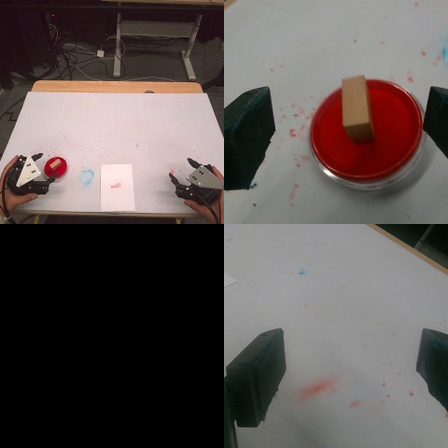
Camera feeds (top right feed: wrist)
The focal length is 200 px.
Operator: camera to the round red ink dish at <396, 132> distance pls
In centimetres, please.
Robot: 12.7 cm.
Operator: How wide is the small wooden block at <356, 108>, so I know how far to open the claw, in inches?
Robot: 0.6 in.
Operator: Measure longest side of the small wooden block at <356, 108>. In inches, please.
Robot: 1.6 in.
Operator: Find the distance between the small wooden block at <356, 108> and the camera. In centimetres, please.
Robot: 11.5 cm.
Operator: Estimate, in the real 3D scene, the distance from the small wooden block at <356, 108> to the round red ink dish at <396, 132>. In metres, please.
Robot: 0.032 m.
